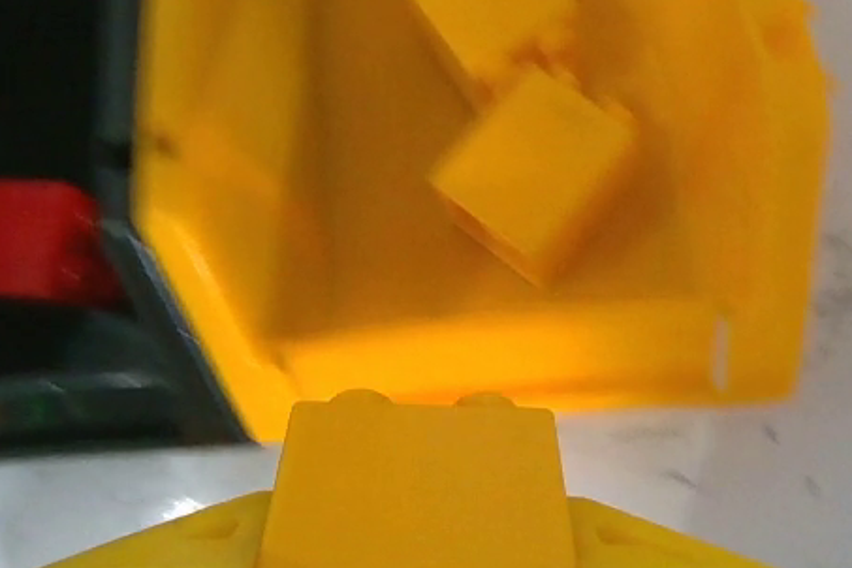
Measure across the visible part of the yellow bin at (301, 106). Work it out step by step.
Actual span ≈ 12.5 cm
Opposite edges: (138, 117), (826, 117)
Apparent span = 826 - 138 = 688 px
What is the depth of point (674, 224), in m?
0.191
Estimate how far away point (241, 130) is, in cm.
16.6
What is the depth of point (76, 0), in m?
0.261
